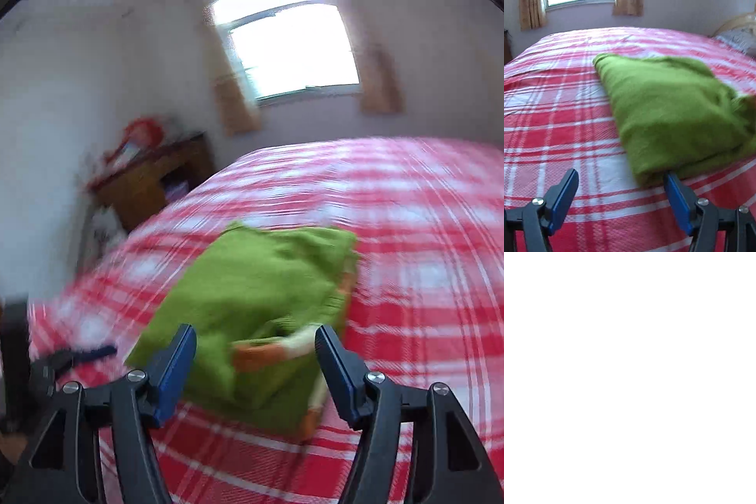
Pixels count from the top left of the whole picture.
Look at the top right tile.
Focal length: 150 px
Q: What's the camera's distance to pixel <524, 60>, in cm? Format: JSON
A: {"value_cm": 40.3}
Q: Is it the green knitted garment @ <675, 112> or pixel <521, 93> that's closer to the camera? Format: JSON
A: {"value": "green knitted garment @ <675, 112>"}
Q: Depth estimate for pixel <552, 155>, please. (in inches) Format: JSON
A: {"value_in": 5.7}
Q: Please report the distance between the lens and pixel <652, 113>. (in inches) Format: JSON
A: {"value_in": 5.7}
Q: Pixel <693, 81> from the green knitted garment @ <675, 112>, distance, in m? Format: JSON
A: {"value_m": 0.088}
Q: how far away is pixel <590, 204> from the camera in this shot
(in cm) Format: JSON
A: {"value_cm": 11.4}
